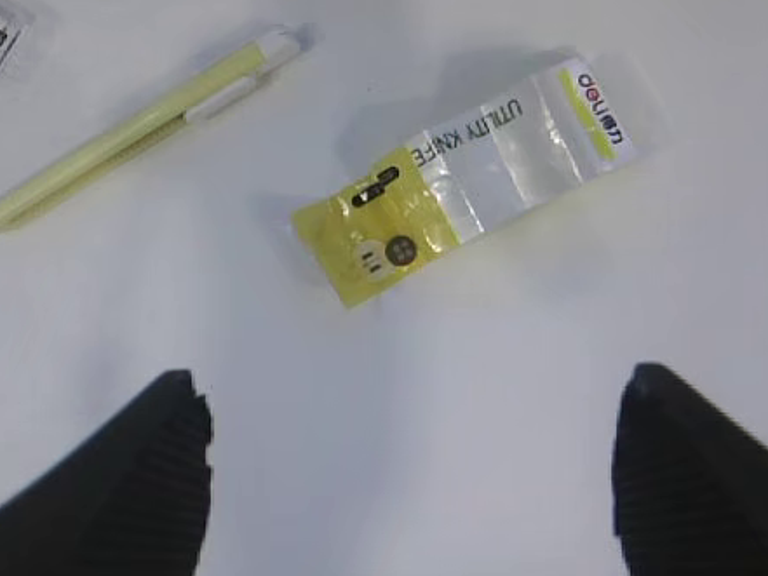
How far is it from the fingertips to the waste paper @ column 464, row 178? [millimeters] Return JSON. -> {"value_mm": 163}
